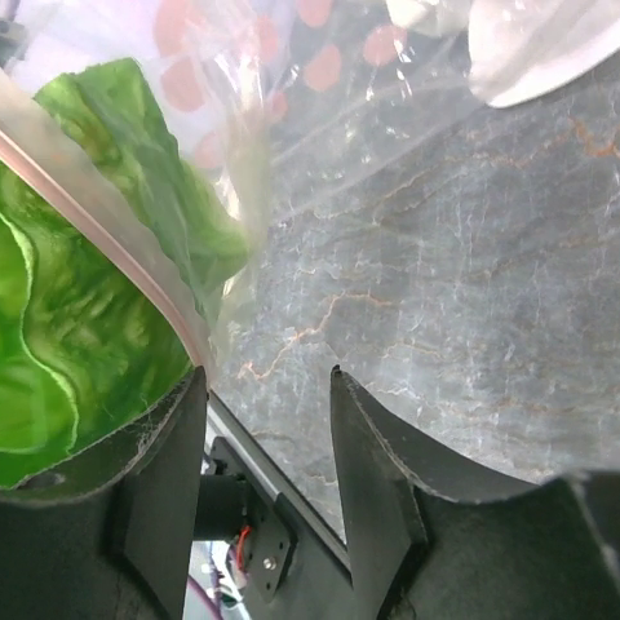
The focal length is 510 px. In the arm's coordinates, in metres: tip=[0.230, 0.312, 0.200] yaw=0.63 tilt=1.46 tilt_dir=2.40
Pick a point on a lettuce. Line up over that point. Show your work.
Lettuce: pixel (14, 349)
Where the gripper would land: (613, 446)
Error right in the picture ≈ -0.028 m
Error up in the picture ≈ 0.007 m
Picture right, in the arm's axes = (cos(yaw), sin(yaw)) = (cos(0.63), sin(0.63)) = (0.808, 0.589)
Picture up, in the arm's axes = (-sin(yaw), cos(yaw)) = (-0.589, 0.808)
Move = error right * picture right + error up * picture up = -0.028 * (0.808, 0.589) + 0.007 * (-0.589, 0.808) = (-0.027, -0.011) m
New position = tip + move = (0.230, 0.312) + (-0.027, -0.011) = (0.203, 0.301) m
Distance to move = sqrt((-0.027)^2 + (-0.011)^2) = 0.029 m
Lined up before moving (within 0.02 m)? 0.029 >= 0.02, so no
